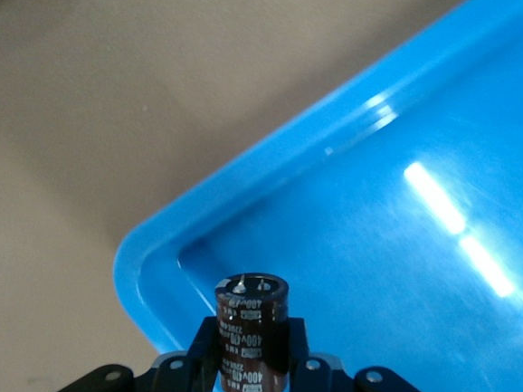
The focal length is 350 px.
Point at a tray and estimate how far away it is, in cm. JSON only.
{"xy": [164, 267], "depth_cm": 18.5}
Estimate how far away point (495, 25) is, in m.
0.125
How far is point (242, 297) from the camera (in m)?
0.131
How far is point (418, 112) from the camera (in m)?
0.161
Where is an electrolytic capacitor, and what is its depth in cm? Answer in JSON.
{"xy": [251, 336], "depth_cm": 13.0}
